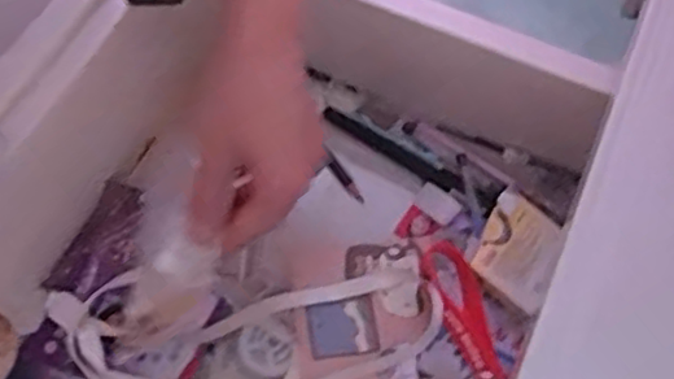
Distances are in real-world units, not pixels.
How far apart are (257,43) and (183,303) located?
15.2 centimetres

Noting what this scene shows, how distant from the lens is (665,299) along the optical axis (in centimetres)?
33.3

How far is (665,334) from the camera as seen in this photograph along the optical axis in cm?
33.0

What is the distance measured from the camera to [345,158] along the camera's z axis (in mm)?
535

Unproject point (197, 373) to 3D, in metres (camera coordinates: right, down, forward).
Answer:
(-0.078, 0.105, 0.480)

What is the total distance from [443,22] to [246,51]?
126 mm

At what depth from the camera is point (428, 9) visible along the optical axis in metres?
0.458

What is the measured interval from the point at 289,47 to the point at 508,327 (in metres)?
0.212

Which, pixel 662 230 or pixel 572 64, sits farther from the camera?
pixel 572 64

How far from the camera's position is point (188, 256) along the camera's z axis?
0.453m

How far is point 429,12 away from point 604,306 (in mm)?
210

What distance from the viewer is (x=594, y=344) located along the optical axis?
1.090ft

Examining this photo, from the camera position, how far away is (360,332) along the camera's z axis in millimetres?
471

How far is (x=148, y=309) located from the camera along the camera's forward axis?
46.2cm

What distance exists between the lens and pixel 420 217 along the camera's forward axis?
0.514 meters

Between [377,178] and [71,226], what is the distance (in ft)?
0.656

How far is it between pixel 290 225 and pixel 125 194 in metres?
0.107

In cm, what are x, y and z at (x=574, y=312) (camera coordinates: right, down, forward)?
(10.5, 5.4, 33.7)

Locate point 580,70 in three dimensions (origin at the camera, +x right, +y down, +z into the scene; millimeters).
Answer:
(142, -69, 433)
